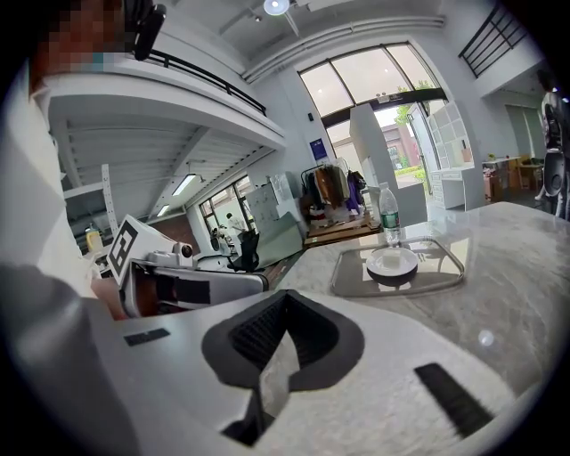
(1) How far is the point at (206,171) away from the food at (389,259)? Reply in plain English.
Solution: It comes to 4.31 m.
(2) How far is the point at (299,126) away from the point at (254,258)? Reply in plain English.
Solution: It comes to 3.23 m.
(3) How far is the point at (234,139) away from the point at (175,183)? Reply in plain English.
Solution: It comes to 2.28 m.
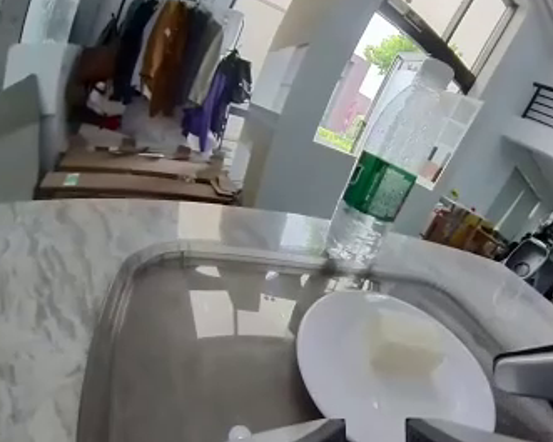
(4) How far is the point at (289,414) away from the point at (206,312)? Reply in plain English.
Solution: It comes to 0.08 m.
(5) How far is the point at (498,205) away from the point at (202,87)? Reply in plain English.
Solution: It comes to 5.92 m.
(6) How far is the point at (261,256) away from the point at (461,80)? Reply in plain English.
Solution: It comes to 4.68 m.
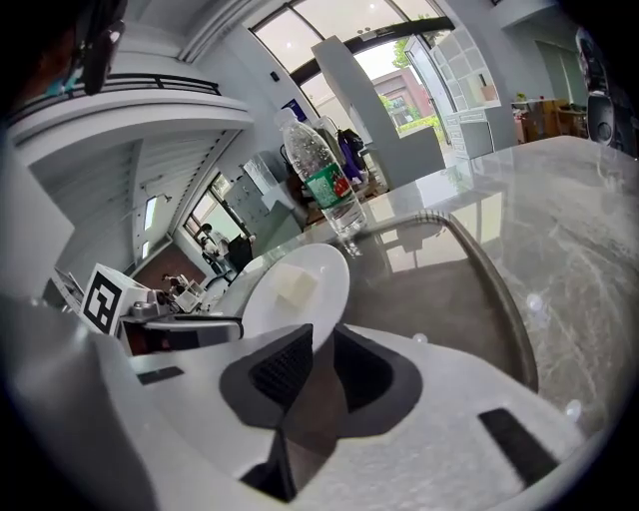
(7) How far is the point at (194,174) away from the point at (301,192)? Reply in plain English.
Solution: It comes to 2.97 m.
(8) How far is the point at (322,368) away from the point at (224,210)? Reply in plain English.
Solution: It comes to 4.87 m.
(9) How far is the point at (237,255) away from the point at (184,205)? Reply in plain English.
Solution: It comes to 3.64 m.
